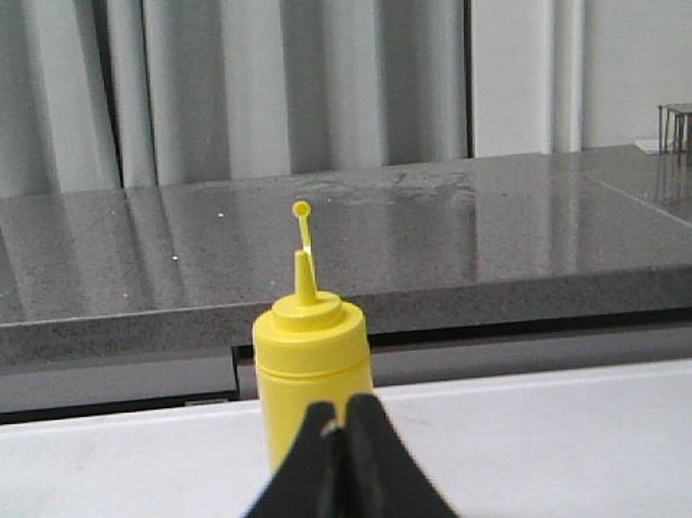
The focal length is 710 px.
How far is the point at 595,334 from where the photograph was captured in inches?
24.20

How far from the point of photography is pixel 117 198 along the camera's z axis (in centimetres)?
110.6

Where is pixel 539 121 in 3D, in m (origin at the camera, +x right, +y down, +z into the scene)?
(0.305, -0.216, 1.116)

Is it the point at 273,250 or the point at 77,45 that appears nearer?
the point at 273,250

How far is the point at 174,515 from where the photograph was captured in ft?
1.580

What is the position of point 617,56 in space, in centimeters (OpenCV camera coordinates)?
(41.7, -31.0, 108.8)

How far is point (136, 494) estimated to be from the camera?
20.10 inches

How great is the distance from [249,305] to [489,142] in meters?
0.661

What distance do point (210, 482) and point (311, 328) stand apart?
0.217 meters

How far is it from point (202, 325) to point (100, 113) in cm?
70.8

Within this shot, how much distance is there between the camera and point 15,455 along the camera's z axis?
23.07 inches

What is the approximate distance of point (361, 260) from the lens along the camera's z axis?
0.680m

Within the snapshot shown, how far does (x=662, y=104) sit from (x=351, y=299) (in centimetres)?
67.5

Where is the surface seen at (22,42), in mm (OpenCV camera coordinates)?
(-528, -354, 1169)

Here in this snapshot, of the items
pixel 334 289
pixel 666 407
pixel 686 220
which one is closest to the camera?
pixel 666 407

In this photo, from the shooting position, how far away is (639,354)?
0.611m

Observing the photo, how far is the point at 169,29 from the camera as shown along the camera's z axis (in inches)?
45.11

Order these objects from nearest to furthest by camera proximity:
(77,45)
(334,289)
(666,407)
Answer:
(666,407), (334,289), (77,45)

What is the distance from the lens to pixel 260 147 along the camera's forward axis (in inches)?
48.27

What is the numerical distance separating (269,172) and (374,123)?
202 mm

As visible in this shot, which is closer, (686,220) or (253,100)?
(686,220)

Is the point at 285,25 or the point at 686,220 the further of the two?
the point at 285,25

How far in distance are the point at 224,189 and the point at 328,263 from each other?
46.5cm
